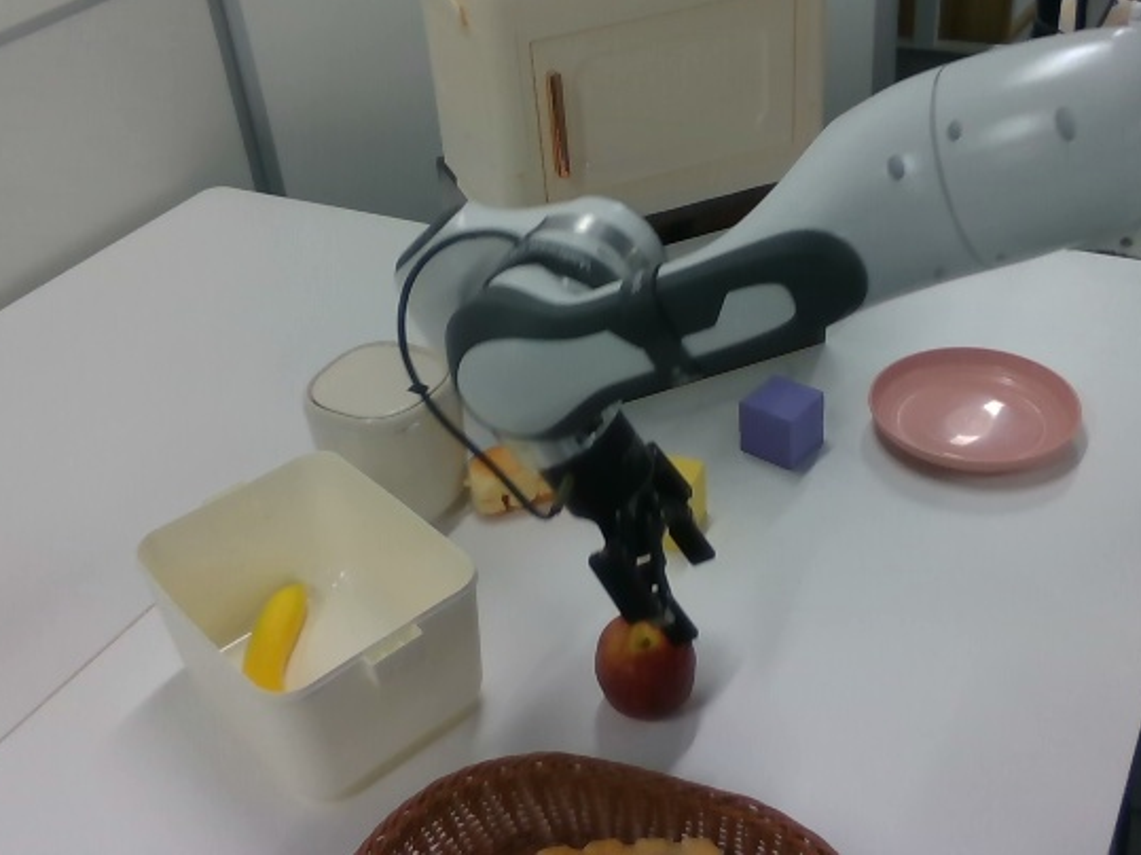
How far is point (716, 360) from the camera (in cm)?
69.9
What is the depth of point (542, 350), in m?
0.720
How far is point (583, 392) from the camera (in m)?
0.728
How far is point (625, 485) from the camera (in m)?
0.899
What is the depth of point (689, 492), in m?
1.007
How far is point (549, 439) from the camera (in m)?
0.766
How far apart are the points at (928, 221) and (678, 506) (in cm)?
38.3
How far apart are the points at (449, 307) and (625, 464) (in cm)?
16.9
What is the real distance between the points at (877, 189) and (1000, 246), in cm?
6.7
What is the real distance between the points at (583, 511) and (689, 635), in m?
0.120
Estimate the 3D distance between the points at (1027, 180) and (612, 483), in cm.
37.9
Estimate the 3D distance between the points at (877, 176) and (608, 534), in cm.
36.3
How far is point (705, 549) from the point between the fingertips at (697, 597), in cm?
4.5
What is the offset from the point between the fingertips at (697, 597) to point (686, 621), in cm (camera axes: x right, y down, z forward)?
-1.2, 0.7, -5.2
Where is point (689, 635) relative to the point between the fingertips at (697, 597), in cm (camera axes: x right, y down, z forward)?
-1.1, 1.8, -4.9
